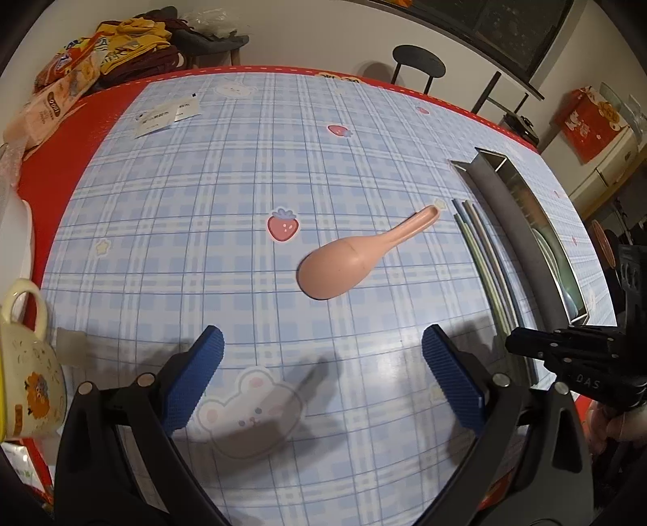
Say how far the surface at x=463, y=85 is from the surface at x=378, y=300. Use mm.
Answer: approx 1521 mm
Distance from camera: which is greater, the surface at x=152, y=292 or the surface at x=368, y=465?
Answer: The surface at x=152, y=292 is deeper.
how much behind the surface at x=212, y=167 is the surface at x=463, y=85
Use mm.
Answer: It's 796 mm farther away.
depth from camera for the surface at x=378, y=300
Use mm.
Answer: The depth is 181 mm.
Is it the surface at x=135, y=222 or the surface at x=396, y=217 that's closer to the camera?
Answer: It looks like the surface at x=135, y=222 is nearer.
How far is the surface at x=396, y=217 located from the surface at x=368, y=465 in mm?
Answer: It's about 207 mm.
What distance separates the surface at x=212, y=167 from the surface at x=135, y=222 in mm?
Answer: About 88 mm.
